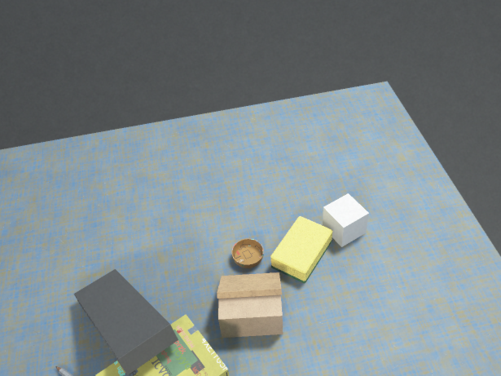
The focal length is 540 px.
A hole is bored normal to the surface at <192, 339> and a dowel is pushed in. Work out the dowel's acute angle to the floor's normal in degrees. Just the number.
0
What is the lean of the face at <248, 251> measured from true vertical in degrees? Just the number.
90
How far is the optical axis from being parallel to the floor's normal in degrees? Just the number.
43
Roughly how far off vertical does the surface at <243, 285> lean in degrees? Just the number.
49
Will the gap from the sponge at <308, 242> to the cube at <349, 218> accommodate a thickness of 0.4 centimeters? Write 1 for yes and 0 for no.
1
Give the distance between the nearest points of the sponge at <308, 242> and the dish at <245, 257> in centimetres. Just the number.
1.7
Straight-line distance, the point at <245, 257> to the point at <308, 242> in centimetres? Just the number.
11.1
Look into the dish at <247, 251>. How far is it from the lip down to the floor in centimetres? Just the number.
1.5
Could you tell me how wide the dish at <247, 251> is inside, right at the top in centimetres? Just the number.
5.2
